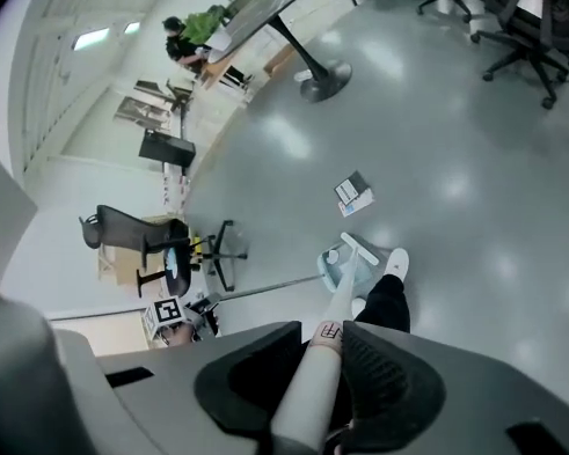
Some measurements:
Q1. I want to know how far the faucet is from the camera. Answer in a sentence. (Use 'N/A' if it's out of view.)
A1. N/A

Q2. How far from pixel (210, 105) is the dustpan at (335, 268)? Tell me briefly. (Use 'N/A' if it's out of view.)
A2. Straight line: 15.2 feet.

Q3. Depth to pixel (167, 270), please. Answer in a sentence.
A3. It's roughly 4.6 feet from the lens.

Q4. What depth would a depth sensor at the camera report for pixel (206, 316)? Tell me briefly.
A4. 1.4 feet, roughly.

